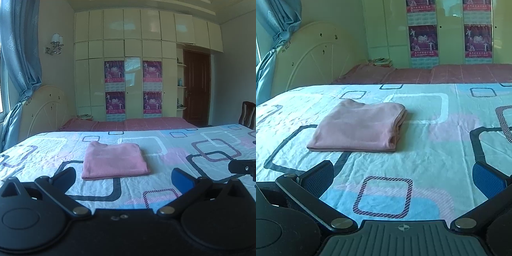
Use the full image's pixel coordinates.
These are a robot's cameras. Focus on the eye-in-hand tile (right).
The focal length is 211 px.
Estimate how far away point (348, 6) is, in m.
2.276
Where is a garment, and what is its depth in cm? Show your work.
Pixel: (359, 127)
Edge pixels: (318, 124), (401, 125)
Span in pixels = √((401 − 318)² + (125 − 124)²) = 83 px
Physical span ≈ 25.5 cm
Distance = focal length × physical span ÷ span in pixels = 211 × 25.5 ÷ 83 = 64.8 cm
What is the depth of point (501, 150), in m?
0.489
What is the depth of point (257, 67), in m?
1.106
